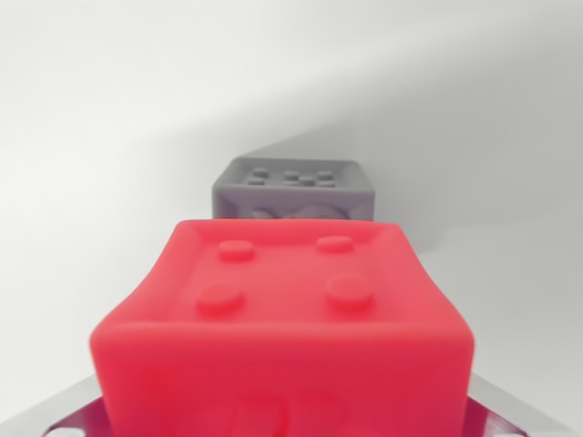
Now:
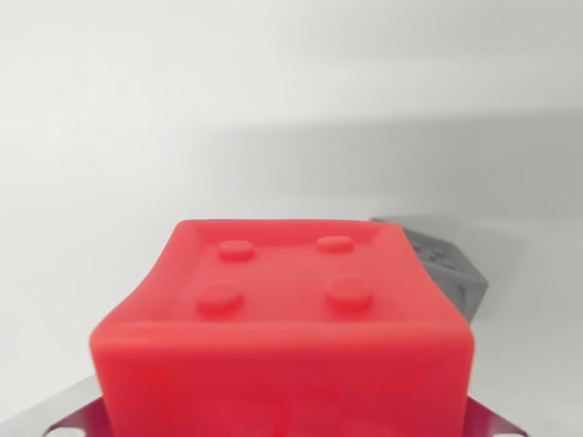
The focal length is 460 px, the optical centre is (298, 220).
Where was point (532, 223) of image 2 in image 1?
[451, 101]
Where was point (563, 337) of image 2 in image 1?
[549, 245]
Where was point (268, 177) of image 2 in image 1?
[82, 142]
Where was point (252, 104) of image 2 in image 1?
[22, 51]
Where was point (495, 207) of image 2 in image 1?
[391, 94]
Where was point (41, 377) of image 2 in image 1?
out of view
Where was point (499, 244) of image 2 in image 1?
[416, 143]
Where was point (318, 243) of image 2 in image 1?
moved
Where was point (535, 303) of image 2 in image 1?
[493, 210]
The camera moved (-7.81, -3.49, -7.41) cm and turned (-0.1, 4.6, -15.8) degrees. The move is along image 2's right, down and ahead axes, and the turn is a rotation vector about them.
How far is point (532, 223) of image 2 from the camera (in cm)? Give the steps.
Same point in image 1: (451, 101)
Lens distortion: small
With the camera's turn undone = (451, 101) rotated by (0.1, -4.6, 15.8) degrees = (437, 143)
Shift in x = 437 - 532 = -95 px
Pixels from centre = 437 - 298 = 139 px
Depth = (focal length * move right - pixels from centre * move ahead) / shift = (460 * (-7.81) - 139 * (-7.41)) / (-95) = (-3592.6 - (-1029.99)) / (-95) = -2562.61 / (-95) = 27.0 cm
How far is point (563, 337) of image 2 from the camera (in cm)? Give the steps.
Same point in image 1: (549, 245)
Lens distortion: small
With the camera's turn undone = (549, 245) rotated by (0.1, -4.6, 15.8) degrees = (488, 303)
Shift in x = 488 - 563 = -75 px
Pixels from centre = 488 - 298 = 190 px
Depth = (focal length * move right - pixels from centre * move ahead) / shift = (460 * (-7.81) - 190 * (-7.41)) / (-75) = (-3592.6 - (-1407.9)) / (-75) = -2184.7 / (-75) = 29.1 cm
